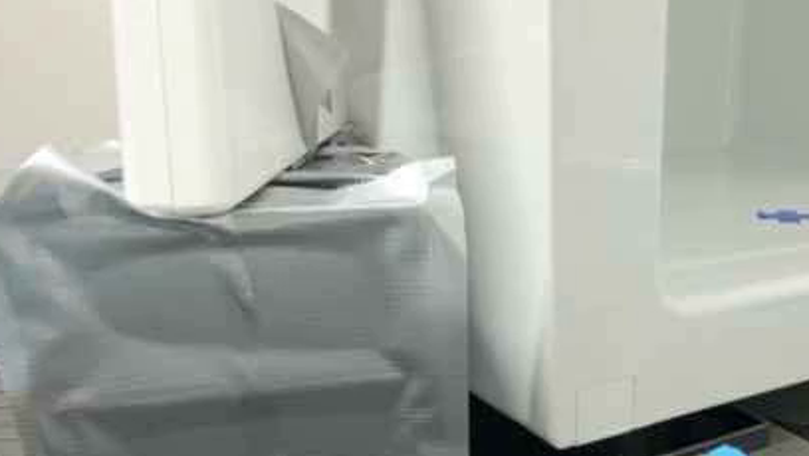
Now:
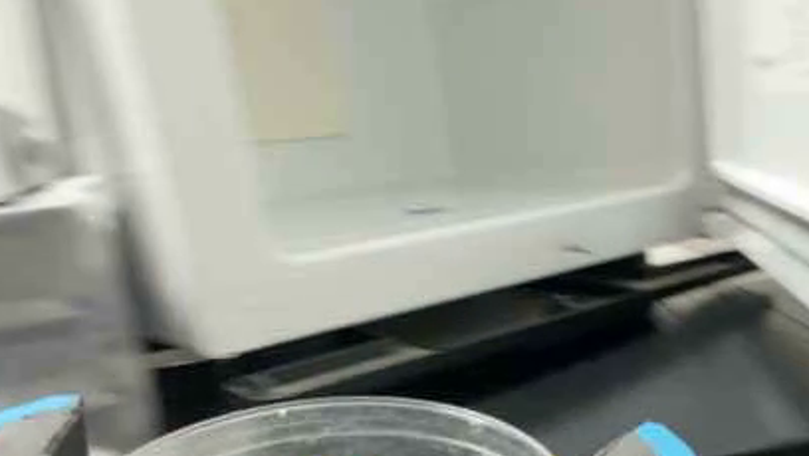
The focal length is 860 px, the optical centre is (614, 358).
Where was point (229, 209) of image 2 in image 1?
[620, 225]
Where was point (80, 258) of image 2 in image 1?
[415, 291]
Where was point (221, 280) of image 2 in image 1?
[590, 333]
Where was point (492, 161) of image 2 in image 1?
[801, 142]
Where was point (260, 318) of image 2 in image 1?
[628, 391]
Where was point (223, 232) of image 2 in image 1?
[606, 261]
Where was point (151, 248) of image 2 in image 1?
[489, 268]
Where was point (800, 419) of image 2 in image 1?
out of view
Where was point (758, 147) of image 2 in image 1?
out of view
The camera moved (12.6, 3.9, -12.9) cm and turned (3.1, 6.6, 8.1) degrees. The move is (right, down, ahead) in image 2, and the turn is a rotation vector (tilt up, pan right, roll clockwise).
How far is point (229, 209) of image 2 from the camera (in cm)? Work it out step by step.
Match in image 1: (620, 225)
Lens distortion: small
Without the rotation = (620, 225) rotated by (-3.1, -6.6, -8.1) degrees = (506, 279)
Disparity in x = 506 - 229 = 277 px
Pixels from centre = 506 - 614 = -108 px
Depth = (focal length * move right - pixels from centre * move ahead) / disparity = (860 * 12.6 - (-108) * (-12.9)) / 277 = (10836 - 1393.2) / 277 = 9442.8 / 277 = 34.1 cm
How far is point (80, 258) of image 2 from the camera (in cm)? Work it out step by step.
Match in image 1: (415, 291)
Lens distortion: too large to triangulate
Depth: about 31.5 cm
